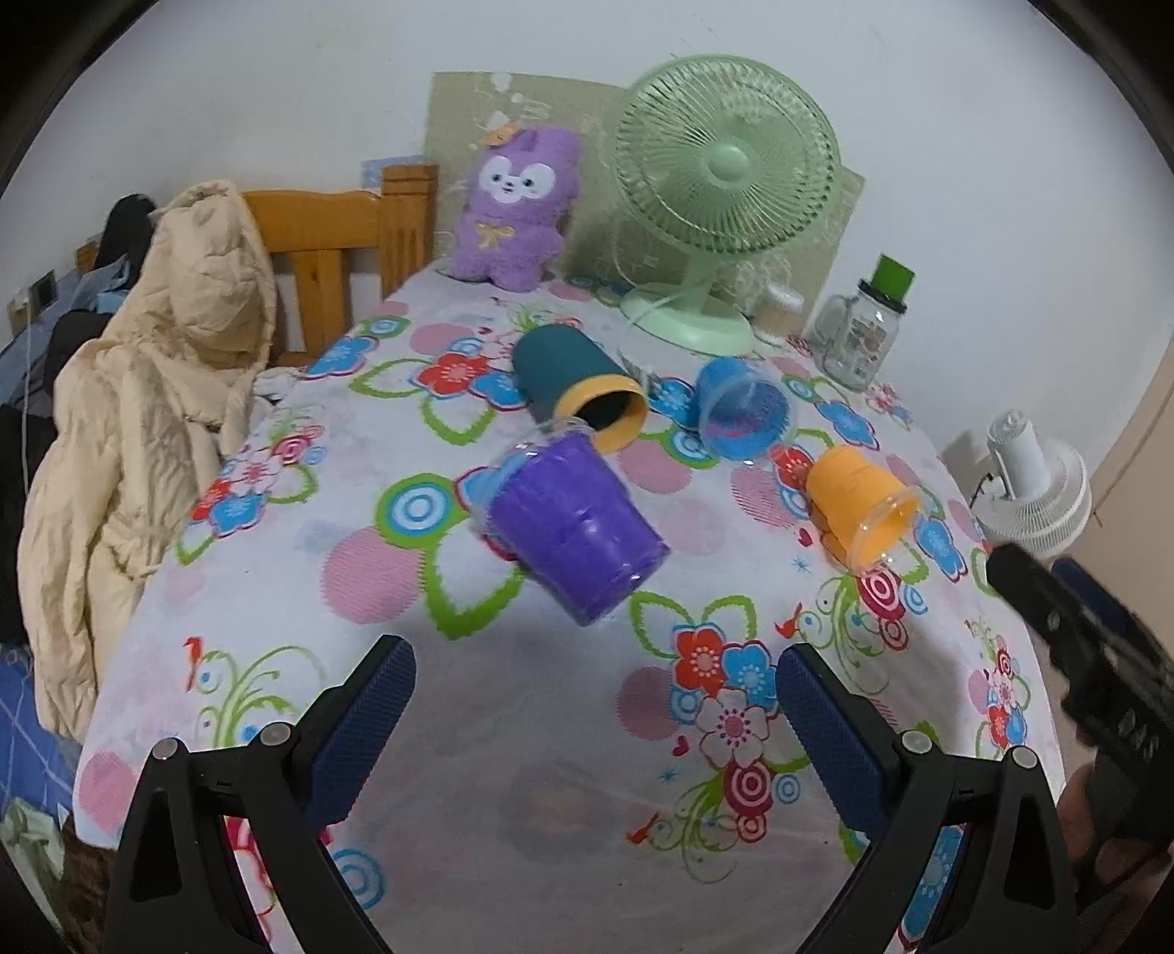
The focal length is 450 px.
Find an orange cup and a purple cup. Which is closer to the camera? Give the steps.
Orange cup: at (866, 508), depth ~ 25.7 cm
Purple cup: at (560, 508), depth ~ 21.1 cm
Compare the depths: 21.1 < 25.7
Closer: purple cup
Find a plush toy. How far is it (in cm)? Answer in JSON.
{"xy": [527, 170], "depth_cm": 41.3}
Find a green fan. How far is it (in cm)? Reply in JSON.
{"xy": [727, 157], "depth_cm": 28.3}
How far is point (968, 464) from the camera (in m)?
0.742
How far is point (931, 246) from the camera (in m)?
0.456
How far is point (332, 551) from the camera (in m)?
0.220
